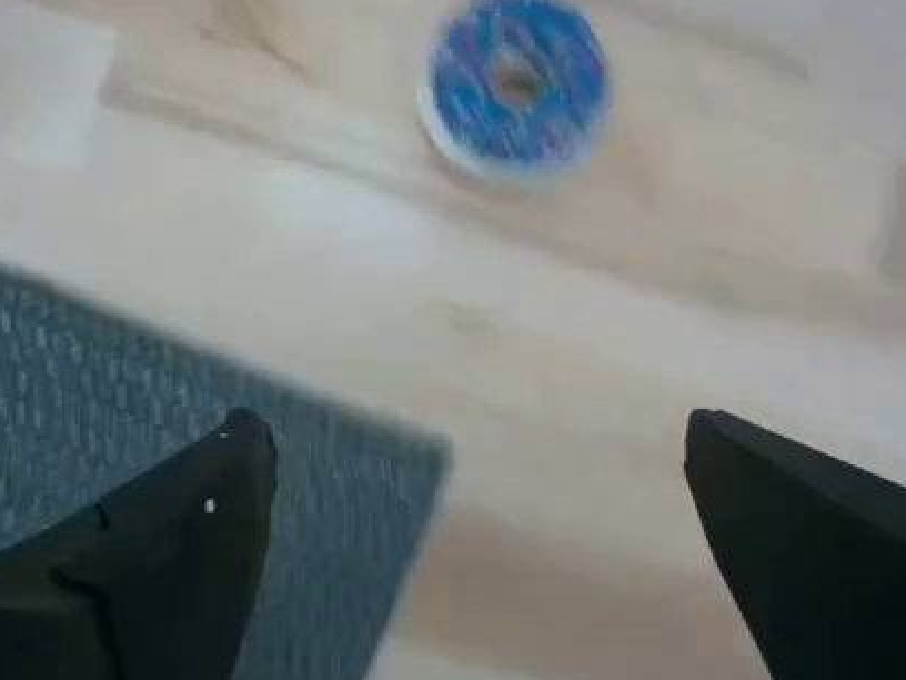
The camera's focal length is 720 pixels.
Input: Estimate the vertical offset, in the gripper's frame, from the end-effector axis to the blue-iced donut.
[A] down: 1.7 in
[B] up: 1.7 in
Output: B
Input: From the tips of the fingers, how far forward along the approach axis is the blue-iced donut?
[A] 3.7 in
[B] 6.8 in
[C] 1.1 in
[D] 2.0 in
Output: A
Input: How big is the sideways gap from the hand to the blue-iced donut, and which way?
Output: right: 0.5 in
